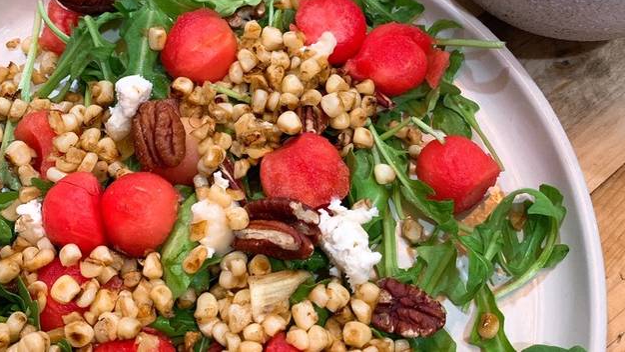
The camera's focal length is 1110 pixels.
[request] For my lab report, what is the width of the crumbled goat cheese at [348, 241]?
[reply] approximately 2.1 centimetres
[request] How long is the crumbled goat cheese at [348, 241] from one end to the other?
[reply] approximately 3.0 centimetres
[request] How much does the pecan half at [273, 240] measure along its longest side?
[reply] approximately 2.7 centimetres
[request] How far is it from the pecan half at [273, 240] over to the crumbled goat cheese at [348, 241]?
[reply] approximately 2.6 centimetres
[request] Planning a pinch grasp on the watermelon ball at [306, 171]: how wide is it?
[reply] approximately 3.1 centimetres
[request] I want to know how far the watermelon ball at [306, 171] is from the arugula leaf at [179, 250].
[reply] approximately 5.2 centimetres
